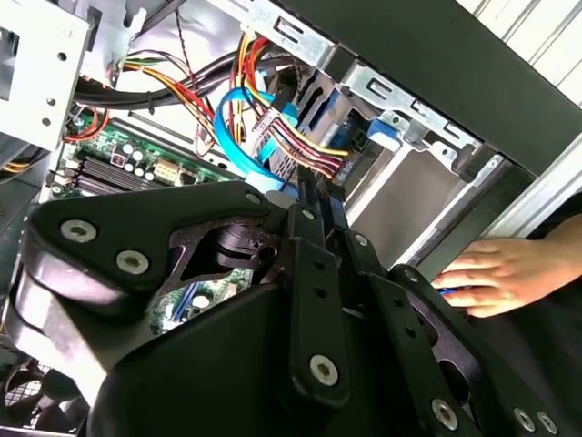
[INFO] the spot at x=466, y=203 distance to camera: 7.9 in
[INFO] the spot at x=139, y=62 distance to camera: 10.7 in
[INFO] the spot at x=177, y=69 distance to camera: 11.1 in
